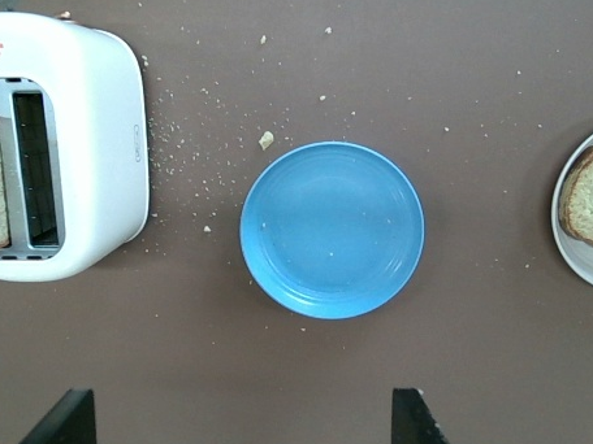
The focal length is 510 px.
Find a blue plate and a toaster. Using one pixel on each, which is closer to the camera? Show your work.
Blue plate: pixel (332, 216), depth ≈ 55.9 cm
Toaster: pixel (60, 83), depth ≈ 39.2 cm
Depths: 39.2 < 55.9
Answer: toaster
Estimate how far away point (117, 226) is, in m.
0.477
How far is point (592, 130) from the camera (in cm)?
53.2
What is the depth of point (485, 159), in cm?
54.4
